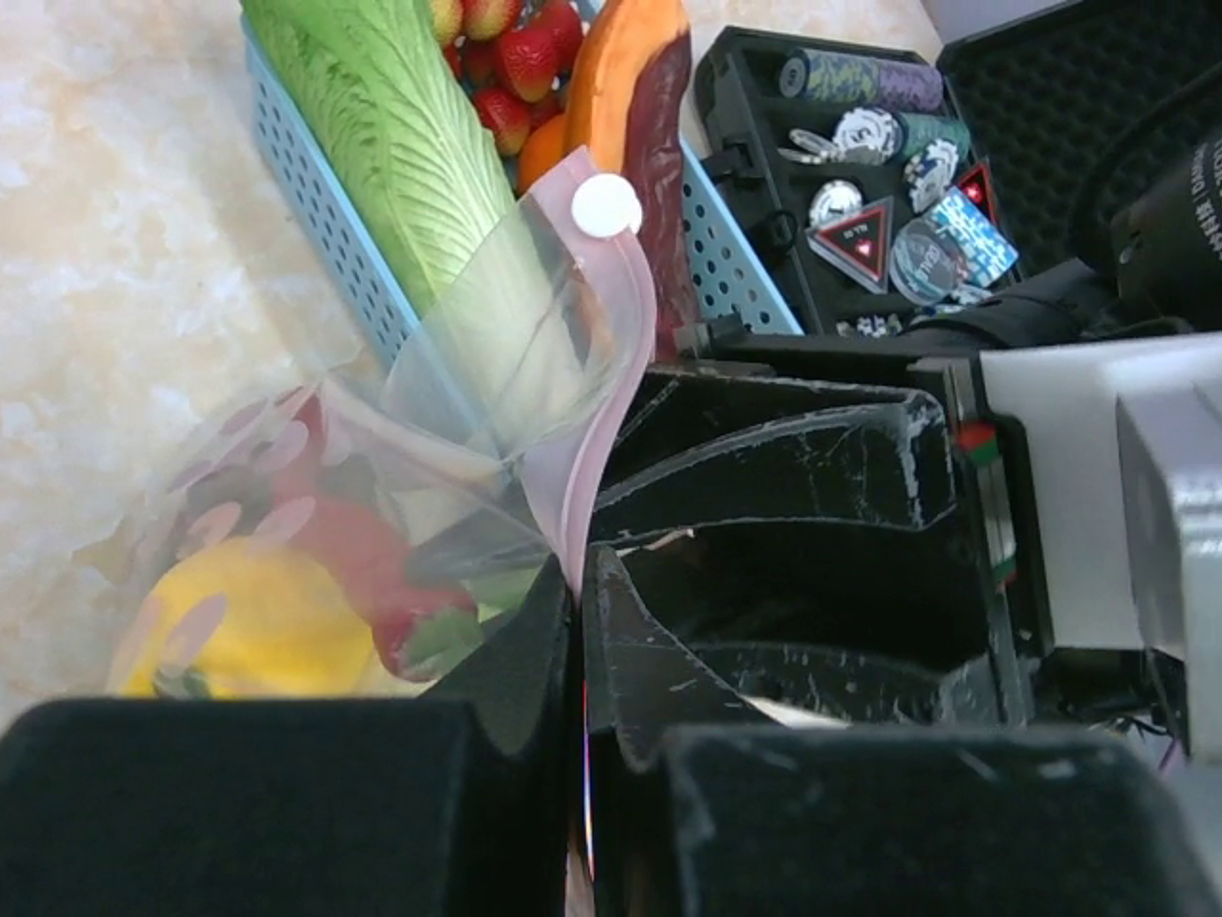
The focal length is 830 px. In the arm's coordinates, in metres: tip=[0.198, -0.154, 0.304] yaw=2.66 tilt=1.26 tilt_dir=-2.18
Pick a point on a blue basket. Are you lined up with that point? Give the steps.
Blue basket: at (736, 287)
Going straight down, the gripper lands at: (353, 697)
Gap right in the image ≈ 0.187 m
Gap up in the image ≈ 0.236 m
Image right, in the arm's axes = (cos(yaw), sin(yaw)) = (cos(2.66), sin(2.66)) = (-0.886, 0.463)
Image up, in the arm's axes = (-sin(yaw), cos(yaw)) = (-0.463, -0.886)
Move = gap right · image right + gap up · image up = 0.187 · (-0.886, 0.463) + 0.236 · (-0.463, -0.886) = (-0.275, -0.123) m
New position = tip + move = (0.198, -0.154) + (-0.275, -0.123) = (-0.077, -0.277) m
Distance to move = √((-0.275)² + (-0.123)²) = 0.301 m
Lined up (within 0.02 m)? 0.301 ≥ 0.02, so no
